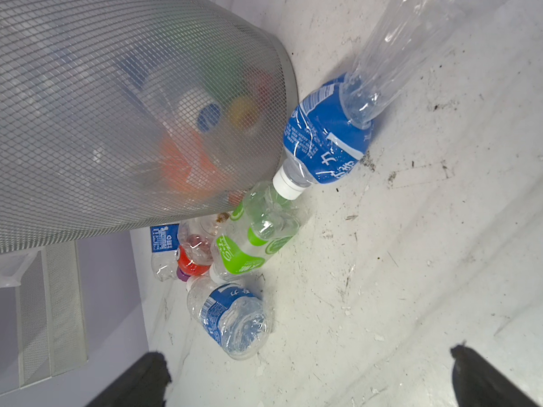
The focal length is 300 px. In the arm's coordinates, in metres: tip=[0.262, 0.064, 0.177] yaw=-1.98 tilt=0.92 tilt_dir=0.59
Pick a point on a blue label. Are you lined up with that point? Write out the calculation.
Blue label: at (323, 140)
Spot straight below the gripper: (480, 267)
Error right in the picture ≈ -0.092 m
Error up in the picture ≈ 0.084 m
Picture right, in the arm's axes = (cos(yaw), sin(yaw)) = (cos(-1.98), sin(-1.98)) = (-0.398, -0.917)
Picture up, in the arm's axes = (-sin(yaw), cos(yaw)) = (0.917, -0.398)
Move = error right × picture right + error up × picture up = -0.092 × (-0.398, -0.917) + 0.084 × (0.917, -0.398) = (0.114, 0.051) m
Target = tip + move = (0.262, 0.064) + (0.114, 0.051) = (0.376, 0.115) m
Length of the move = √(0.114² + 0.051²) = 0.125 m
Lined up (within 0.02 m)? 0.125 ≥ 0.02, so no
